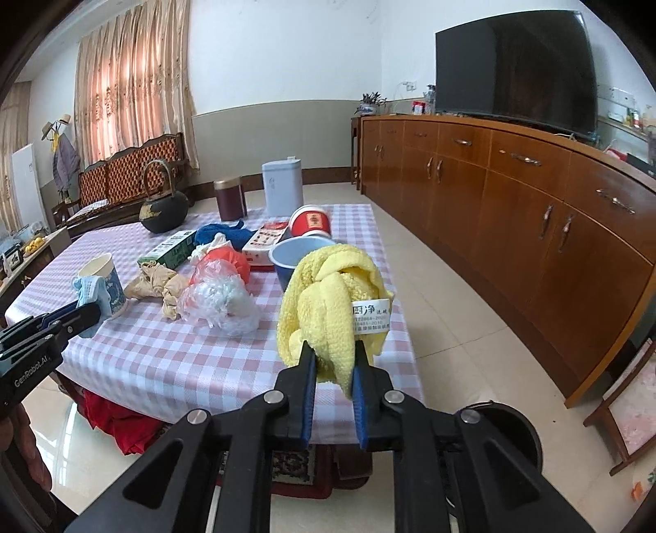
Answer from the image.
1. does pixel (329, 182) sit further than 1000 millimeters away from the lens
yep
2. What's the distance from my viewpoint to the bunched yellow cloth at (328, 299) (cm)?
11.2 centimeters
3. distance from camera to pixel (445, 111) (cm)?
122.3 centimeters
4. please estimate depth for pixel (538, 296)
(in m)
0.658 meters
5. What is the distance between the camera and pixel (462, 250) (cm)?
107.7 centimeters
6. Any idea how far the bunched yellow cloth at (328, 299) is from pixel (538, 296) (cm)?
91.2 centimeters
